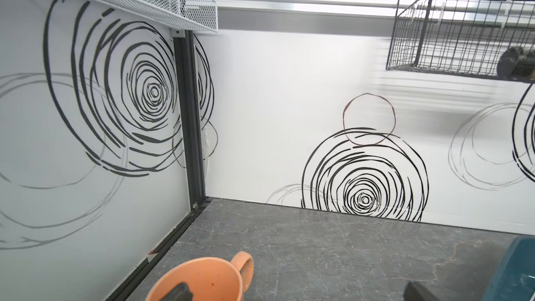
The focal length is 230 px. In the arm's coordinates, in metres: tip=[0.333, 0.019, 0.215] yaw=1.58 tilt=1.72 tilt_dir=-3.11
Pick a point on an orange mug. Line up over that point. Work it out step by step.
Orange mug: at (220, 292)
Going straight down, the gripper lands: below the image
Error right in the image ≈ -0.077 m
Error up in the image ≈ 0.132 m
Image right, in the arm's axes = (cos(yaw), sin(yaw)) = (cos(1.58), sin(1.58)) = (-0.009, 1.000)
Image up, in the arm's axes = (-sin(yaw), cos(yaw)) = (-1.000, -0.009)
Move = error right × image right + error up × image up = -0.077 × (-0.009, 1.000) + 0.132 × (-1.000, -0.009) = (-0.131, -0.078) m
Goal = tip + move = (0.333, 0.019) + (-0.131, -0.078) = (0.202, -0.059) m
Distance to move = √((-0.131)² + (-0.078)²) = 0.152 m
Lined up already (within 0.02 m)? 0.152 ≥ 0.02, so no
